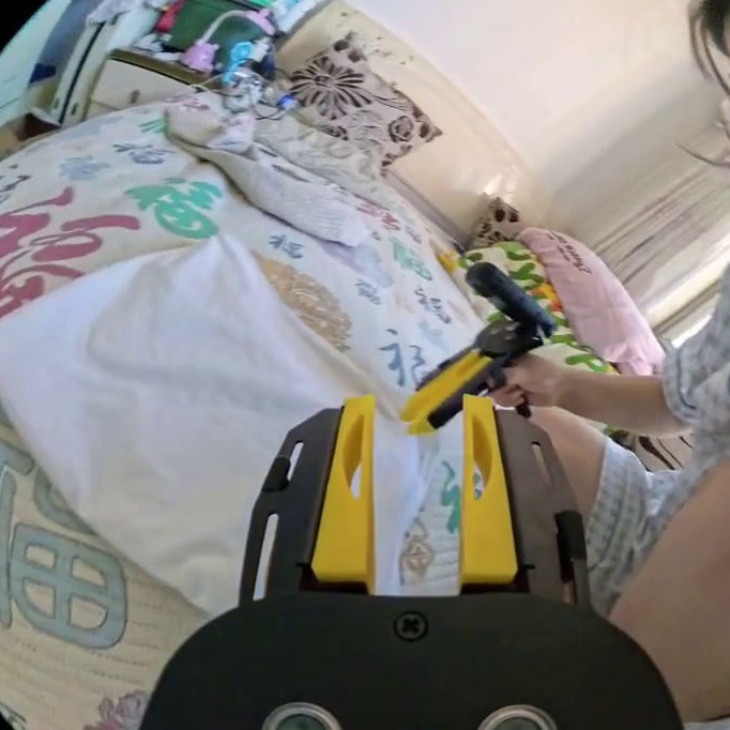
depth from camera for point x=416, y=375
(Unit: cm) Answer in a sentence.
From the viewpoint of this photo, point x=416, y=375 is 48.7 cm away.

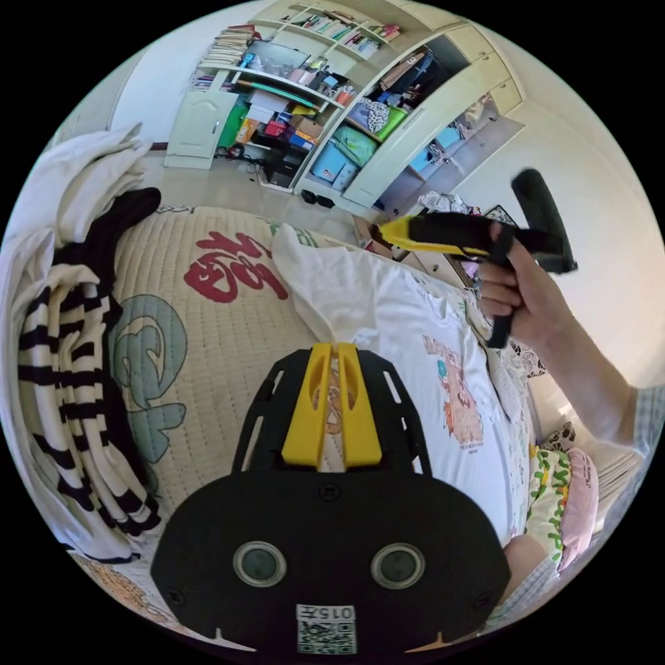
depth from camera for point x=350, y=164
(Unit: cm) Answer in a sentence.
From the viewpoint of this photo, point x=350, y=164 is 152.3 cm away.

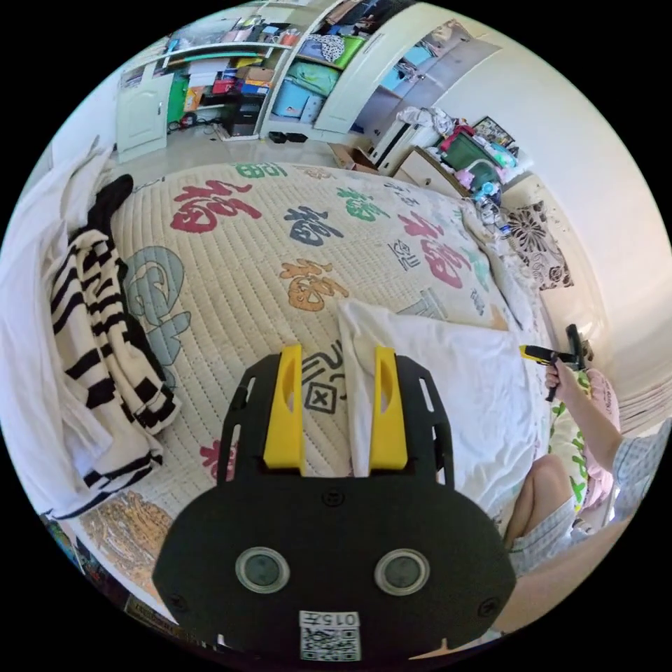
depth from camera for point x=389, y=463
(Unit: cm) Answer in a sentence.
From the viewpoint of this photo, point x=389, y=463 is 6.0 cm away.

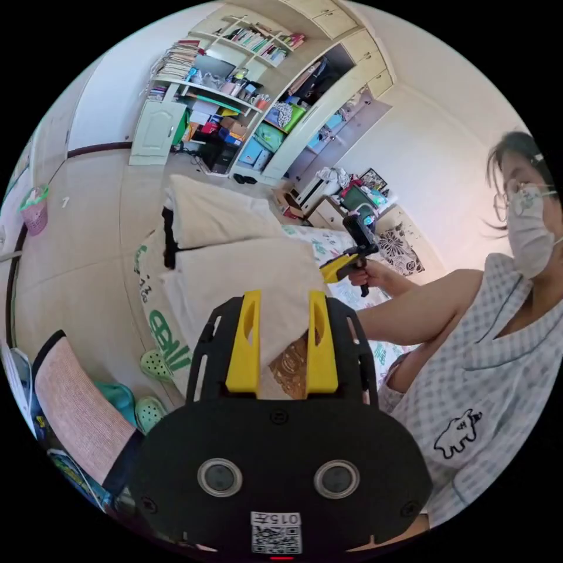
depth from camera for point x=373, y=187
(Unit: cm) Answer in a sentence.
From the viewpoint of this photo, point x=373, y=187 is 193.7 cm away.

